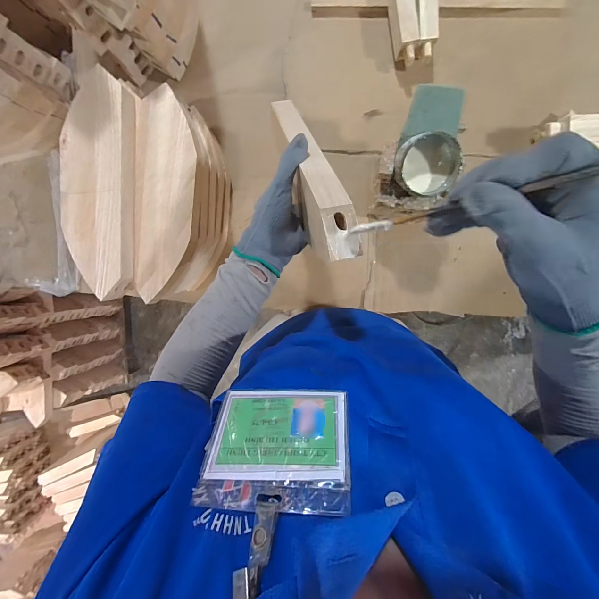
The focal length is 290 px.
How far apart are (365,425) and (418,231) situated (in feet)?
1.547

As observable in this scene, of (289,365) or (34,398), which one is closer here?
(289,365)

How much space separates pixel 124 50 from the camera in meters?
0.528

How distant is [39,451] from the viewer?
134.7 centimetres

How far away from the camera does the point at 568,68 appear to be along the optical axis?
55.2 cm

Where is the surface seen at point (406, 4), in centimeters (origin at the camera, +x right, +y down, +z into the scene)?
(18.2, -50.4, 50.3)

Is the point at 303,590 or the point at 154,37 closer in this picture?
the point at 303,590

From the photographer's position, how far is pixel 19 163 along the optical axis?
64.0 cm

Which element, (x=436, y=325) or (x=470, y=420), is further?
(x=436, y=325)

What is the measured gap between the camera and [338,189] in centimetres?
27.6

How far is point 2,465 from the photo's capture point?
4.022 feet

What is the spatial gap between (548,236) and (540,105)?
59.0cm

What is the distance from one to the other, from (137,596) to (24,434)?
5.556 ft

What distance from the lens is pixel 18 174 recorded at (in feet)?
2.122

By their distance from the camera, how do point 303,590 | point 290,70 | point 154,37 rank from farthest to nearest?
1. point 290,70
2. point 154,37
3. point 303,590

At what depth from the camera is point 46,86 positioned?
0.572 meters

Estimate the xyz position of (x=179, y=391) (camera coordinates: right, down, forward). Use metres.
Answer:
(-0.122, 0.094, 0.302)

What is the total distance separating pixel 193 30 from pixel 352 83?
13.11 inches

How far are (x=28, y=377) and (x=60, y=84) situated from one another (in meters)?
0.843

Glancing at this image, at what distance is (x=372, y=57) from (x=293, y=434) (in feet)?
2.246

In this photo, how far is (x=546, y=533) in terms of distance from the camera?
0.177 metres

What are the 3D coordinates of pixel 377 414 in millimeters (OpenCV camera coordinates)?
(62, 92, 236)

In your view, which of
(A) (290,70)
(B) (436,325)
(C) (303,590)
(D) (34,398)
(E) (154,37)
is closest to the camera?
(C) (303,590)
